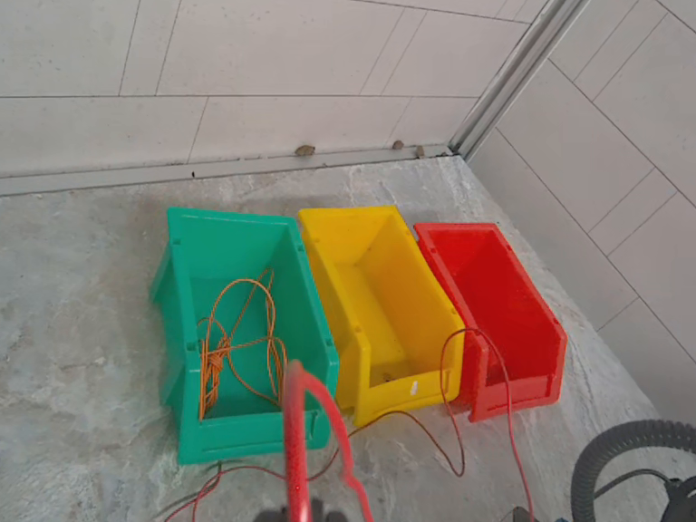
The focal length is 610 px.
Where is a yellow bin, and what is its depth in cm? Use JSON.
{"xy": [390, 308], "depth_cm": 61.6}
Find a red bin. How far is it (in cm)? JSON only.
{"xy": [468, 256], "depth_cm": 66.5}
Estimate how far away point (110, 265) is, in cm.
52.6
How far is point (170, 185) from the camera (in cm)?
61.8
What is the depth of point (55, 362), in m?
0.453
